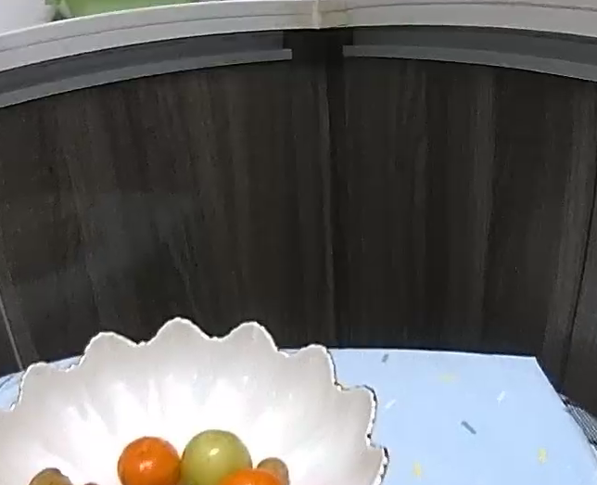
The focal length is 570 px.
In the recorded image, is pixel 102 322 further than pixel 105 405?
Yes

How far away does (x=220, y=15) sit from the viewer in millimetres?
604

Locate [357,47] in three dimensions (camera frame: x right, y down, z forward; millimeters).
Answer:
(69, -236, 657)

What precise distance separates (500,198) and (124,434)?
0.403m

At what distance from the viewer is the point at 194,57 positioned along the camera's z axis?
623 mm

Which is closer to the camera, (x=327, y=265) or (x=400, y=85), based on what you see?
(x=400, y=85)

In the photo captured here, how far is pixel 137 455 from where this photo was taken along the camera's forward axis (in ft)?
1.131

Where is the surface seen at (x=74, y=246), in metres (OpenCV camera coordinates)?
(-0.244, -0.004, 0.599)

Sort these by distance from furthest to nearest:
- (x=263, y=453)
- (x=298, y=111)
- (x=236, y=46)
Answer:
(x=298, y=111), (x=236, y=46), (x=263, y=453)

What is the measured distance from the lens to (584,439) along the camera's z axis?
378 millimetres

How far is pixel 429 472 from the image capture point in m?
0.373

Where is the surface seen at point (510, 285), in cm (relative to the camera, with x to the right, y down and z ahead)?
(21.2, 3.6, 54.7)

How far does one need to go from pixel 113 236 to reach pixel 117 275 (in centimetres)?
4.8

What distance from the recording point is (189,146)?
2.126 feet

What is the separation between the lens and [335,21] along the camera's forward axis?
64.9 centimetres

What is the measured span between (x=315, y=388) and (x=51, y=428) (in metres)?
0.202

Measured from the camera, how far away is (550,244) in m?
0.495

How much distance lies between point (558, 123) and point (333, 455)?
1.112ft

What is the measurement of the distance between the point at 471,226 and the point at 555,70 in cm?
19.4

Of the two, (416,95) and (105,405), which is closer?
(105,405)

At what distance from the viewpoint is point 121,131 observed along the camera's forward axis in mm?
598

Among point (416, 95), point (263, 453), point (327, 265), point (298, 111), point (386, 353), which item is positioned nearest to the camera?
point (263, 453)

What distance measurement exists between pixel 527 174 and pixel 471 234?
0.102m
